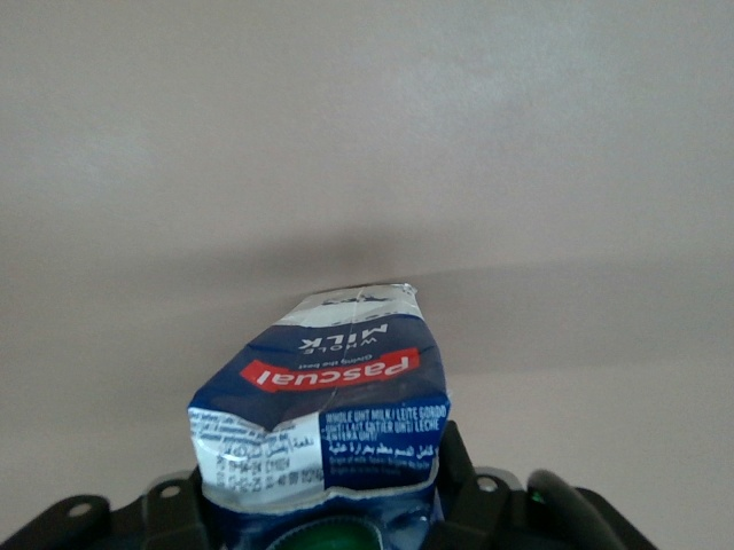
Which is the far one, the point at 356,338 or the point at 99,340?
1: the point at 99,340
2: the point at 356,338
1: the point at 99,340
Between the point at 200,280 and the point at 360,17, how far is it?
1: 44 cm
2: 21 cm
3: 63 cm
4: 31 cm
2: 21 cm
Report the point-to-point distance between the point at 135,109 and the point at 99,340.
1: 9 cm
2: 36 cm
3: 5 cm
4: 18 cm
4: 18 cm
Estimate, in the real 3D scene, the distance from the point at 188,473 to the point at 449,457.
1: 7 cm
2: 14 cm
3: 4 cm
1: 7 cm
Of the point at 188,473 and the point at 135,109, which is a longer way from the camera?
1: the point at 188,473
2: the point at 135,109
2: the point at 135,109
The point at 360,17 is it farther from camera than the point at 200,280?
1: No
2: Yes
1: No
